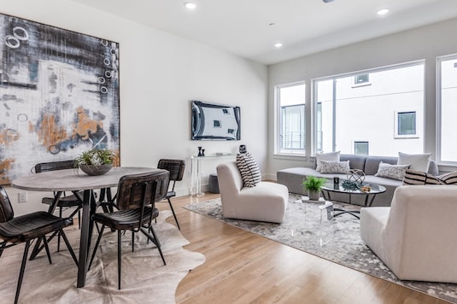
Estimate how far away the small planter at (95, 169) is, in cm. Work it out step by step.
Edges: (79, 167), (112, 167)
Actual size: about 31.0 cm
Apparent size = 112 - 79 = 33 px
Focal length: about 250 px
Distance from the camera = focal length * actual size / apparent size = 250 * 31.0 / 33 = 234.8 cm
